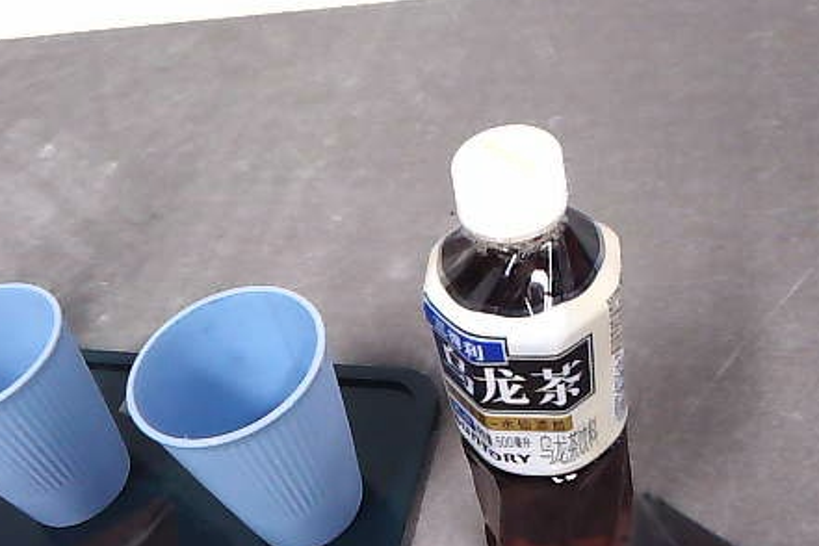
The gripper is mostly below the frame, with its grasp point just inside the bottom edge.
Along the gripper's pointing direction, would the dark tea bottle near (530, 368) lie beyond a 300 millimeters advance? No
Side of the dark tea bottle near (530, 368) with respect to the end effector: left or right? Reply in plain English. right
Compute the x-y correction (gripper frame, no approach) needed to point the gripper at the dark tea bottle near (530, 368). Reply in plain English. You'd move 37 millimeters to the right and 27 millimeters down.
